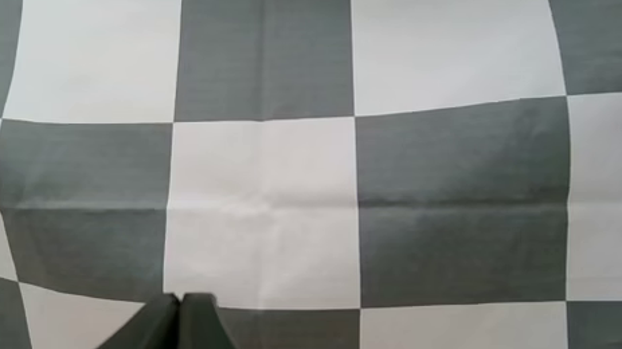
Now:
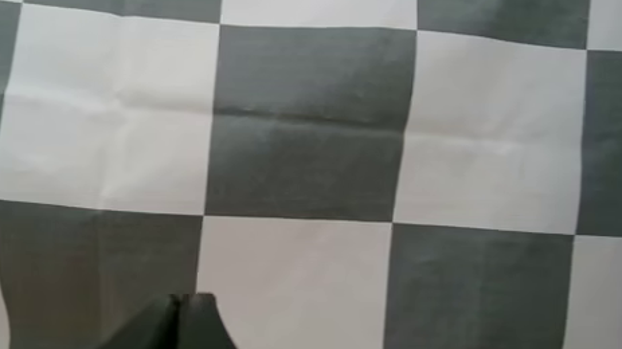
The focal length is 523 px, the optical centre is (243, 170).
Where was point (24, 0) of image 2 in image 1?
[175, 120]
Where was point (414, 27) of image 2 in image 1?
[563, 93]
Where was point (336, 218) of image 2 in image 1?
[501, 301]
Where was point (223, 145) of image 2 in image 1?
[372, 237]
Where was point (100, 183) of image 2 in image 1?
[258, 283]
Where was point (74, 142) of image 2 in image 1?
[231, 247]
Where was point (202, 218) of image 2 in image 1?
[359, 311]
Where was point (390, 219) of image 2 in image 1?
[563, 297]
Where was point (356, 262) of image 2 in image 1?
[530, 346]
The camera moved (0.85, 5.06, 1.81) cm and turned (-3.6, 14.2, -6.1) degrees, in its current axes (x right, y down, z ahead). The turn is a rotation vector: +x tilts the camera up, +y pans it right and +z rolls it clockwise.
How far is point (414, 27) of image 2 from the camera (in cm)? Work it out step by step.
Same point in image 1: (563, 93)
Lens distortion: small
With the camera's turn undone = (563, 93) rotated by (3.6, -14.2, 6.1) degrees = (415, 94)
Parallax in y = 94 - 27 = 67 px
Pixels from centre = 94 - 170 = -76 px
Depth = (focal length * move down - pixels from centre * move ahead) / parallax = (523 * 5.06 - (-76) * 1.81) / 67 = (2646.38 - (-137.56)) / 67 = 2783.94 / 67 = 41.6 cm
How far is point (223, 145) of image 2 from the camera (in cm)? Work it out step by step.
Same point in image 1: (372, 237)
Lens distortion: small
With the camera's turn undone = (372, 237) rotated by (3.6, -14.2, 6.1) degrees = (234, 208)
Parallax in y = 208 - 145 = 63 px
Pixels from centre = 208 - 170 = 38 px
Depth = (focal length * move down - pixels from centre * move ahead) / parallax = (523 * 5.06 - 38 * 1.81) / 63 = (2646.38 - 68.78) / 63 = 2577.6 / 63 = 40.9 cm
